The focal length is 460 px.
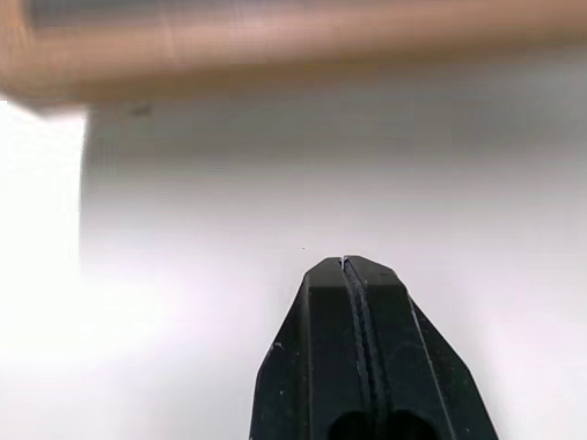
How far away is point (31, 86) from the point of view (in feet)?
0.303

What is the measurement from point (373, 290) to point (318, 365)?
17 millimetres

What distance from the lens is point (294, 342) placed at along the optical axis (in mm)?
69

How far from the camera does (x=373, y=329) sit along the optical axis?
0.219ft

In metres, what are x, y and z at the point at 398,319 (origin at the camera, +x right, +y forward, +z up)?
(0.016, 0.068, -0.015)

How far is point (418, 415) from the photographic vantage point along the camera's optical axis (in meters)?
0.056

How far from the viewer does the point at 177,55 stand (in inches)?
3.59

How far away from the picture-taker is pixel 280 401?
60 mm

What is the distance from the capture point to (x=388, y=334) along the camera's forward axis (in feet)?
0.215

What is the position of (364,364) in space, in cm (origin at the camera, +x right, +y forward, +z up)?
(1.0, 6.2, -2.0)

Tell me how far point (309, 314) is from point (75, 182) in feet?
0.270

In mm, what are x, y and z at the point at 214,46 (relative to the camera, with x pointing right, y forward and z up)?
(-16, 91, 34)

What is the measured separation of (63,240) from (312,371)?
3.30 inches

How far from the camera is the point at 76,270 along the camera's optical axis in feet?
0.369

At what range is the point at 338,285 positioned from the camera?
0.077 metres
